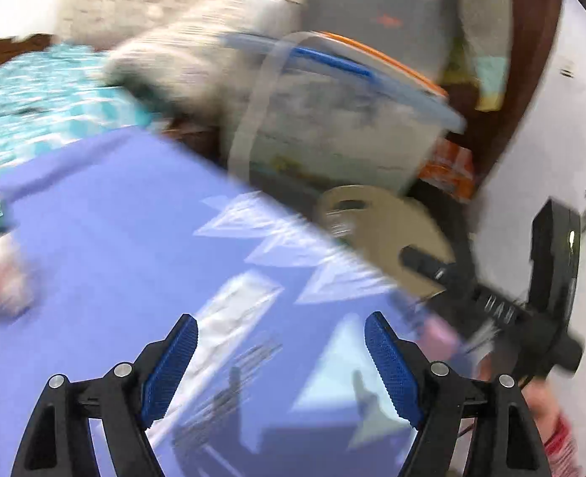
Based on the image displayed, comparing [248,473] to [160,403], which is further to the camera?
[248,473]

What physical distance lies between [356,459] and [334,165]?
45.1 cm

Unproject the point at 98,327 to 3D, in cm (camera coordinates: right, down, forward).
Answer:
(-14.8, 6.6, 14.6)

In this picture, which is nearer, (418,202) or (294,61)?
(294,61)

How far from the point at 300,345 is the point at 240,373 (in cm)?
5.0

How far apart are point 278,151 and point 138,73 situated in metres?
0.368

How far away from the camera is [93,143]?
0.994 ft

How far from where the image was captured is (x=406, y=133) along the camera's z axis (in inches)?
15.18

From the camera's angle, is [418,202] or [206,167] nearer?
[206,167]

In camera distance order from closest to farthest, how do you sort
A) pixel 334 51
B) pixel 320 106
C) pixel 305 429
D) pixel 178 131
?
1. pixel 305 429
2. pixel 334 51
3. pixel 320 106
4. pixel 178 131

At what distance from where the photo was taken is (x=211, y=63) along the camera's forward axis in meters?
0.430

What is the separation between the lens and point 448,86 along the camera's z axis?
55.5 cm

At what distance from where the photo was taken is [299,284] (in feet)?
0.737

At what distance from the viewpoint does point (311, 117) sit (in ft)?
1.380

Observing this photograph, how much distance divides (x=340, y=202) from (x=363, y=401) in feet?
0.997

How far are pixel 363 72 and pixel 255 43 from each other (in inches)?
7.34

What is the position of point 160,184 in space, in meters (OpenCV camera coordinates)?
(-0.162, -0.068, 0.282)

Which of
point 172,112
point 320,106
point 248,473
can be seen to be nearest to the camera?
point 248,473

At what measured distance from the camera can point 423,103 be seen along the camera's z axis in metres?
0.327

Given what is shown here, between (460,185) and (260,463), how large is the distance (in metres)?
1.247

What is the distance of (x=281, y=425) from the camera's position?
13.7 centimetres

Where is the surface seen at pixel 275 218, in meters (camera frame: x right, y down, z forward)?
(-0.018, -0.022, 0.277)

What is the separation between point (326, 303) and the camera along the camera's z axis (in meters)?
0.216
